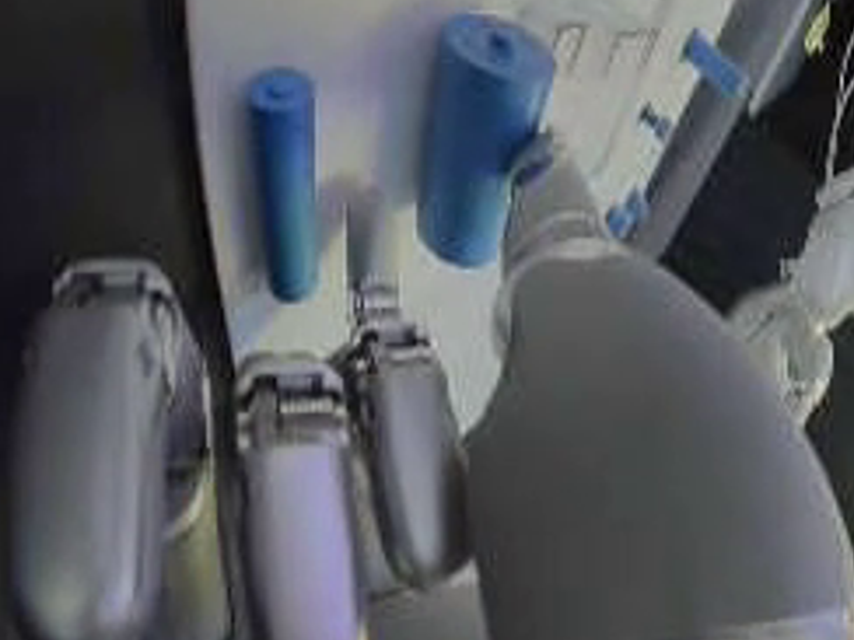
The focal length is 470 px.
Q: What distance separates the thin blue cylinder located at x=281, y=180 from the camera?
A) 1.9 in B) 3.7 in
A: B)
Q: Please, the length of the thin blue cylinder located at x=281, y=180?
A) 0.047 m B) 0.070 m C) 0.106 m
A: A)
